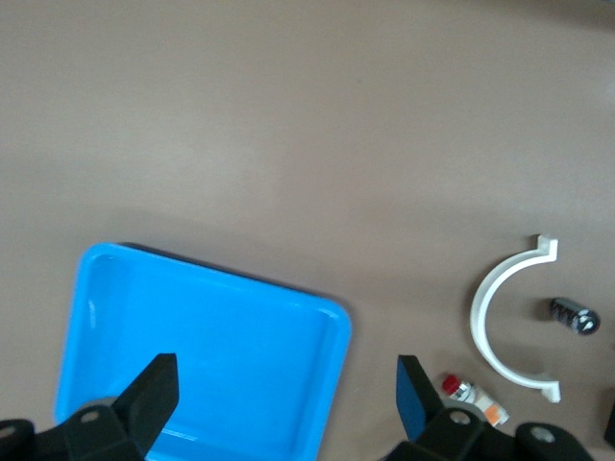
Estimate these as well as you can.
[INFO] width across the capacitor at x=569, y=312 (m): 0.028
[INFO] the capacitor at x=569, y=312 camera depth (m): 0.415
